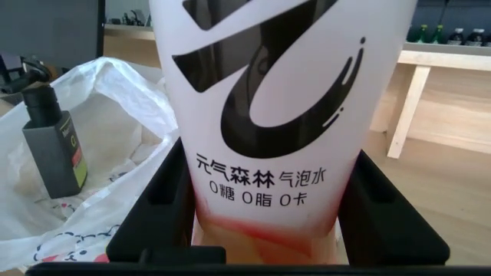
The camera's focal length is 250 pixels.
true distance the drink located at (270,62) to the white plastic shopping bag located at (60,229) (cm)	27.5
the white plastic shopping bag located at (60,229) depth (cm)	23.5
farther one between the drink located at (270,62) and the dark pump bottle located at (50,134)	dark pump bottle
